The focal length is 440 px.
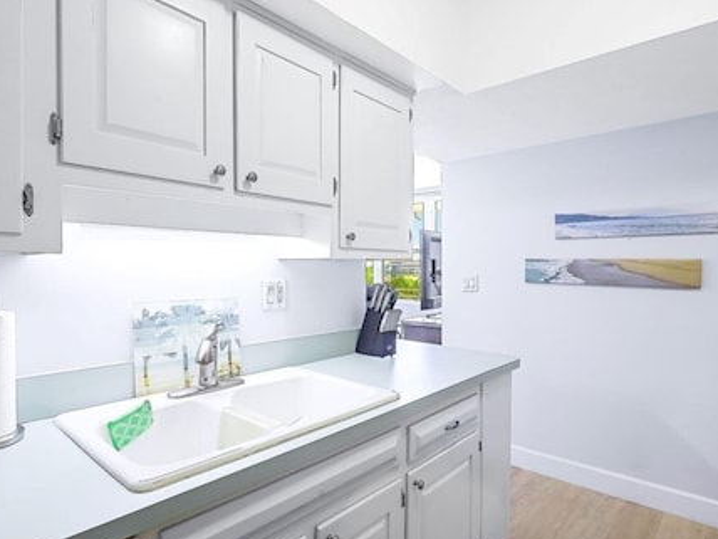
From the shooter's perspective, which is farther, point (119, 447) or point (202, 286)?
point (202, 286)

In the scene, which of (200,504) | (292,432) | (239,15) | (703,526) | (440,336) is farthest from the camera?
(440,336)

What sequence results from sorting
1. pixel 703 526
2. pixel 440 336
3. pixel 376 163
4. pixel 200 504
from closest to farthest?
pixel 200 504, pixel 376 163, pixel 703 526, pixel 440 336

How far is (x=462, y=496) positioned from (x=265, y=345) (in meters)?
0.93

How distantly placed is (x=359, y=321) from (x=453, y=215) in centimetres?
142

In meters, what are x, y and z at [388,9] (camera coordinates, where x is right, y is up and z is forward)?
(0.11, 0.95, 1.64)

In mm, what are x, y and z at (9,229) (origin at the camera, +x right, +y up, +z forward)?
(-709, 81, 894)

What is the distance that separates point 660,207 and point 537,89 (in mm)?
1051

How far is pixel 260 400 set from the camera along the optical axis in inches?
60.4

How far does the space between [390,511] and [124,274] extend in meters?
1.07

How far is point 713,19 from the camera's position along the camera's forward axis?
4.77 feet

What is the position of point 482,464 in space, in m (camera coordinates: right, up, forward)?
(0.49, -0.78, 1.77)

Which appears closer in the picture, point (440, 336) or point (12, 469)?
point (12, 469)

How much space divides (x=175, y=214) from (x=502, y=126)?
1876 millimetres

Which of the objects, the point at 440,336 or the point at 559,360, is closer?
the point at 559,360

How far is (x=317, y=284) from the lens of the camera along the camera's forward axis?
196cm

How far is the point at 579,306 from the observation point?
270 centimetres

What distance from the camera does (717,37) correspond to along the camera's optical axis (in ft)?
5.09

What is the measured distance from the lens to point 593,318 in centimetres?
266

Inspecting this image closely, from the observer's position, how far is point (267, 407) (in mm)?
1549

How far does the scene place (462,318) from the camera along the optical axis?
10.5 feet

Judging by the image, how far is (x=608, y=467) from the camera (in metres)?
2.60

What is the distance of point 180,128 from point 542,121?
1.95 m
